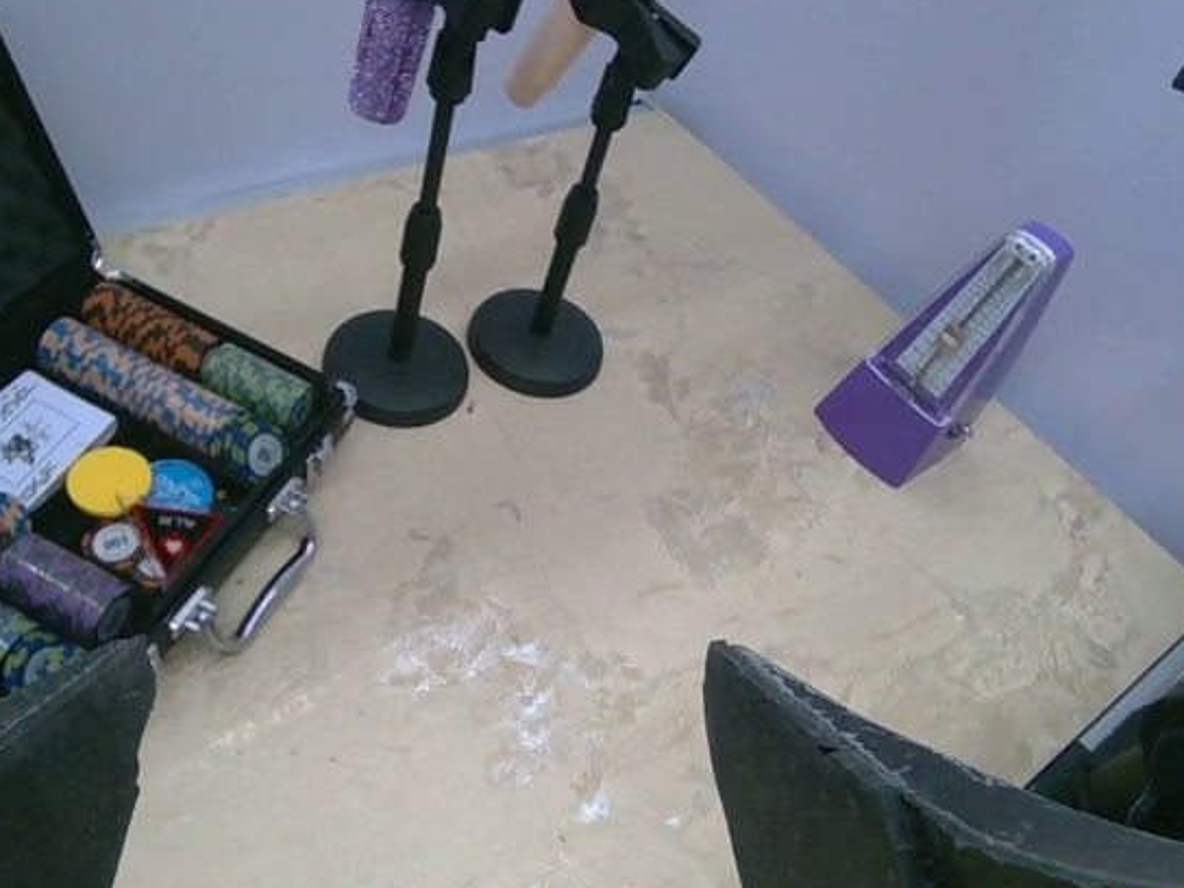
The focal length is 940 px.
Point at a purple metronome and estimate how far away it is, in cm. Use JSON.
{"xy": [902, 408], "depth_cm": 71.1}
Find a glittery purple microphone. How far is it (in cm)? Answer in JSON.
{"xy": [397, 20], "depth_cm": 50.3}
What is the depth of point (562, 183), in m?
0.900
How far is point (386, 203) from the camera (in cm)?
82.8
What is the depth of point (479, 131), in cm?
93.2
